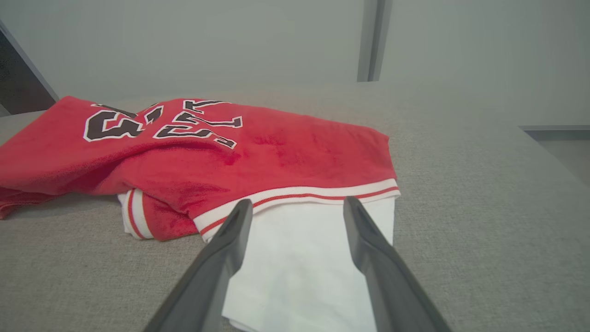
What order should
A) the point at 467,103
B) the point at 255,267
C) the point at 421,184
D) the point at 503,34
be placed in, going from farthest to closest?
the point at 503,34
the point at 467,103
the point at 421,184
the point at 255,267

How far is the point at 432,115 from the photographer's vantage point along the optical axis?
0.911ft

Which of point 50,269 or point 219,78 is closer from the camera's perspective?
point 50,269

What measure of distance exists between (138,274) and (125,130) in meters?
0.13

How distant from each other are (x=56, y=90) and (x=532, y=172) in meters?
1.11

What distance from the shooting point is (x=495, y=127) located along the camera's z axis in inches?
10.02

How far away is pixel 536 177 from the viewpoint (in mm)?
194

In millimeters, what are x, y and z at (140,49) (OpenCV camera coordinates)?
(-404, -361, 592)

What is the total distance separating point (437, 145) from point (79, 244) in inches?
12.94

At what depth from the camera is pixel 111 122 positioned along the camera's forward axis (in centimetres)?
20.9

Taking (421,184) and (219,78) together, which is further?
(219,78)

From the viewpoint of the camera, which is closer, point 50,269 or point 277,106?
point 50,269

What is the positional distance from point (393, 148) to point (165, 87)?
0.69 meters

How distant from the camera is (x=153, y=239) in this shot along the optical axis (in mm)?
173

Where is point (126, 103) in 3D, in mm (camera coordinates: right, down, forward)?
(-272, -134, 367)

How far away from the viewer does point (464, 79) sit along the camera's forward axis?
2.014 feet

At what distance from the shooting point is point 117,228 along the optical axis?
181 mm

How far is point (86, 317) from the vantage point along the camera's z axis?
0.14 m

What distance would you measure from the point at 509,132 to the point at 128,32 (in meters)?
0.80

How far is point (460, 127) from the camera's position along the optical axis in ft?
0.84

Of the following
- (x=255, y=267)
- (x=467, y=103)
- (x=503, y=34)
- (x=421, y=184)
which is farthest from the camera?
(x=503, y=34)

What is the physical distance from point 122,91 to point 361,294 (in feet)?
2.80

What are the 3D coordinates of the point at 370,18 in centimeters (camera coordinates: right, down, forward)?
(18.0, -39.5, 52.9)
